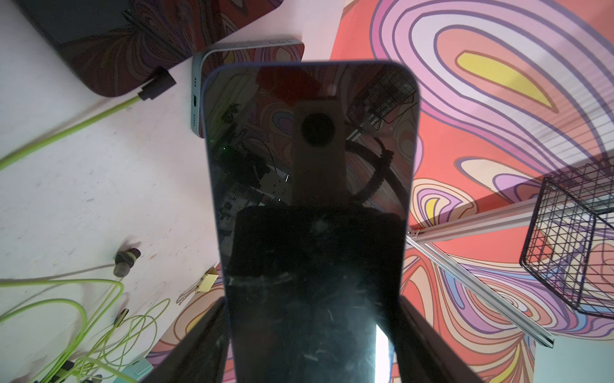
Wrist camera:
[request] So how far away from us is the spot at x=442, y=156 in this picture? (Unit: inches) Answer in a sentence.
[reply] Its depth is about 17.7 inches.
[request] Given 4 inches, is the spot at x=253, y=57 nearer the camera than that? (Y/N)
[reply] N
[request] how much behind the spot at x=413, y=137 is the spot at x=533, y=25
(Unit: inches) Tell me briefly.
[reply] Roughly 6.8 inches.
[request] dist the spot at x=253, y=57 to the spot at x=240, y=314? (Unit: inches) Answer in a sentence.
[reply] My estimate is 7.4 inches.
[request] Quick one: depth of the spot at x=240, y=314? (Unit: inches) Tell me briefly.
[reply] Around 3.6 inches.
